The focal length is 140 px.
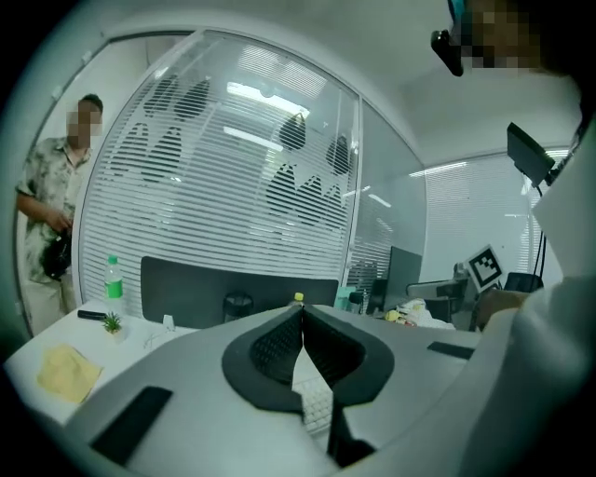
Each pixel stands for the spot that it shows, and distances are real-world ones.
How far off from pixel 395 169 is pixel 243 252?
1.271 m

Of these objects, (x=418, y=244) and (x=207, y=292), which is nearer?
(x=207, y=292)

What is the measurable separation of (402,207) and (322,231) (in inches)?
33.75

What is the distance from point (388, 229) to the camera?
918 millimetres

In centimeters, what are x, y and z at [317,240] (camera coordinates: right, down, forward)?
(8.6, 1.2, 66.5)

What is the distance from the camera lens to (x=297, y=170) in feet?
2.020

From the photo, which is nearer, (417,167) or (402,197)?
(402,197)

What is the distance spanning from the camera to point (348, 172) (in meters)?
0.752

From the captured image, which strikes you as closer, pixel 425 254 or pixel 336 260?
pixel 336 260

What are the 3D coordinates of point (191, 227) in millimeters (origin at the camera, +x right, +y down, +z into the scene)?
(-384, -37, 430)

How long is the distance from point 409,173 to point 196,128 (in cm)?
164.6

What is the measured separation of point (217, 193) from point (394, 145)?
1414 mm

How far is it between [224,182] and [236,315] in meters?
0.462

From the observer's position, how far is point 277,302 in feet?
1.678

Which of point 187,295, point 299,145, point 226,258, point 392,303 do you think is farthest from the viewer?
point 392,303

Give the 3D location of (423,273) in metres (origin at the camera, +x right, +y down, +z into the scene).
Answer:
(1.379, 0.392, 1.240)

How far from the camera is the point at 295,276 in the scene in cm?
61.2

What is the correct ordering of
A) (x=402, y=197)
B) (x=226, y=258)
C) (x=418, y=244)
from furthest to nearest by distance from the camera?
(x=418, y=244) → (x=402, y=197) → (x=226, y=258)

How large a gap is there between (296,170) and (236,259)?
471 millimetres

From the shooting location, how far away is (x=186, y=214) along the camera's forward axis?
1.390ft

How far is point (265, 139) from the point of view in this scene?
0.540m

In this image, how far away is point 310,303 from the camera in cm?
57.9

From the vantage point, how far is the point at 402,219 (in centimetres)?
101.7
